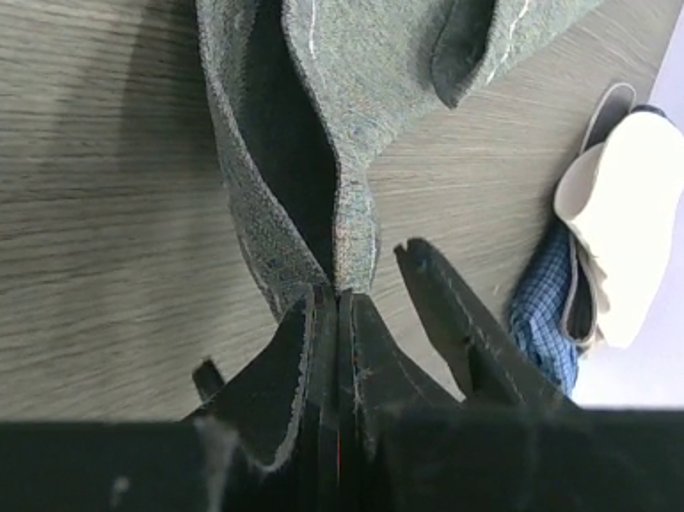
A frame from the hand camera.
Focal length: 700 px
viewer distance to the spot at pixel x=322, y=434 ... 7.4 cm
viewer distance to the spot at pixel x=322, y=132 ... 19.7 cm
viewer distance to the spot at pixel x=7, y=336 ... 16.2 cm
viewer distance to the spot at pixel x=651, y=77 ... 73.0 cm
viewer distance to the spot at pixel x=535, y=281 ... 54.8 cm
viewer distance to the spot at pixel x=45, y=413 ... 18.1 cm
